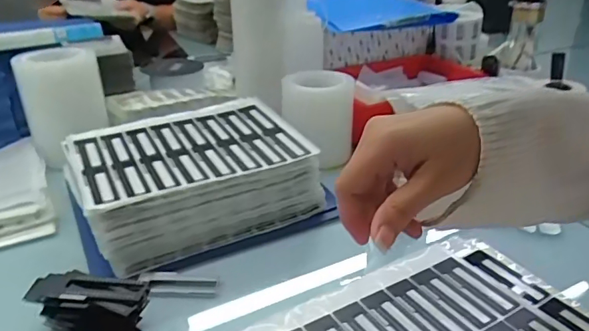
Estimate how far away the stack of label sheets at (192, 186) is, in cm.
65.4
